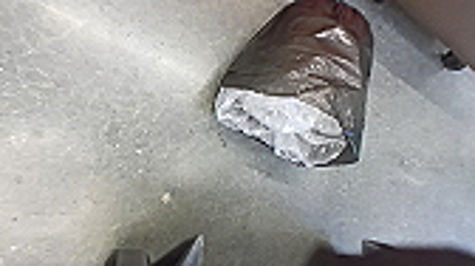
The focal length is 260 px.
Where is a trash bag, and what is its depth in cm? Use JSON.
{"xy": [303, 72], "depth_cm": 43.9}
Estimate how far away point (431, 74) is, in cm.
97.8
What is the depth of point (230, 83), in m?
0.492
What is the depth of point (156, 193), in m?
0.545
